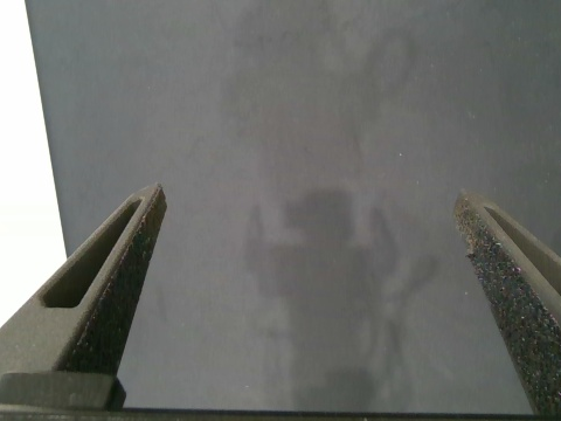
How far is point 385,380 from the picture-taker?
0.343 meters

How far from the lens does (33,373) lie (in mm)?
61

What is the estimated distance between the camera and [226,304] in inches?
13.97

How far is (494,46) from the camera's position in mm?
313

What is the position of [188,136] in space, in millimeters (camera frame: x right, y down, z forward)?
(-84, -68, 345)

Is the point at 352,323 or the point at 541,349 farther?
the point at 352,323

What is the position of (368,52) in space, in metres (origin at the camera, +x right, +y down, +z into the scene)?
(0.075, -0.136, 0.324)

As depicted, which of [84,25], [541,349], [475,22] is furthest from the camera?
[84,25]

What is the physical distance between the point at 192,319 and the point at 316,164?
18.6 centimetres

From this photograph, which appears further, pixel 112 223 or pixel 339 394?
pixel 339 394

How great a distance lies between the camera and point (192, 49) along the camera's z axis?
13.32 inches

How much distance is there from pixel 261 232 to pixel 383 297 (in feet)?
0.408

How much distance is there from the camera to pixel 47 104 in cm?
35.6

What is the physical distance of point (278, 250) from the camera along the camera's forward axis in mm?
346

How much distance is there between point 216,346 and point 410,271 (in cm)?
19.2

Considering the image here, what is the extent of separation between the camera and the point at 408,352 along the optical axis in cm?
33.9

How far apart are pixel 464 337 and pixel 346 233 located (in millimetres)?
138

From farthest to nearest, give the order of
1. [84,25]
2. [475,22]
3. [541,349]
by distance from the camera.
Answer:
[84,25]
[475,22]
[541,349]

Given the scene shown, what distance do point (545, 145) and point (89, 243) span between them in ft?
1.157

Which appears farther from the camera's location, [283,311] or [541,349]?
[283,311]

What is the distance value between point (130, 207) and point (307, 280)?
25.4cm

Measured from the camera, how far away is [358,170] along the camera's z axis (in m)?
0.332

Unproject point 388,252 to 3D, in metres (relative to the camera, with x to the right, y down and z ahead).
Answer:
(0.095, 0.037, 0.335)
